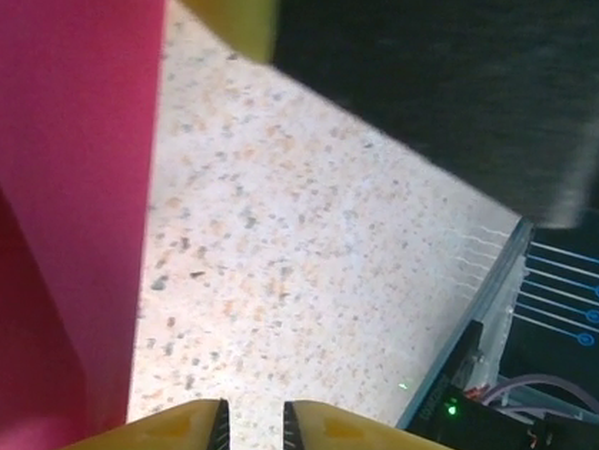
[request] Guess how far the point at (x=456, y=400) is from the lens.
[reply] Roughly 421 mm
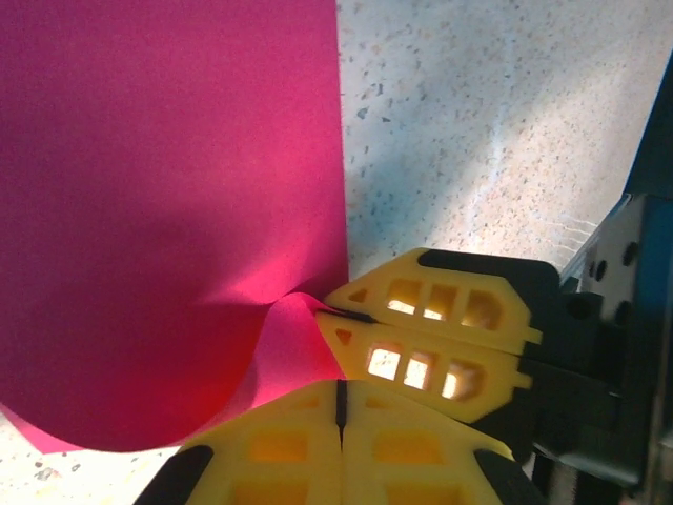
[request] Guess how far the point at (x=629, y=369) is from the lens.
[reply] Roughly 95 mm
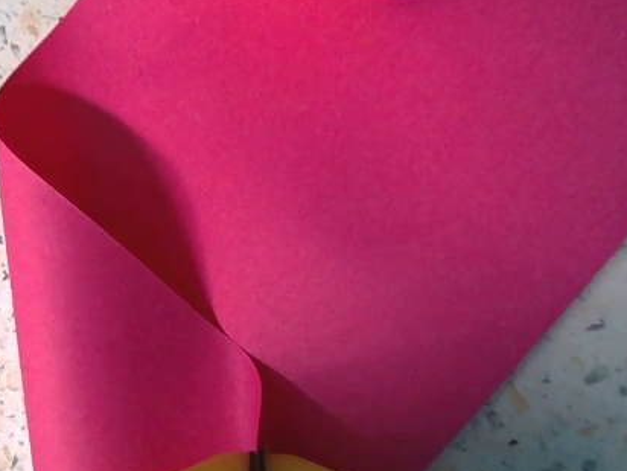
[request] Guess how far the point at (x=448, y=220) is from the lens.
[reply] Roughly 93 mm
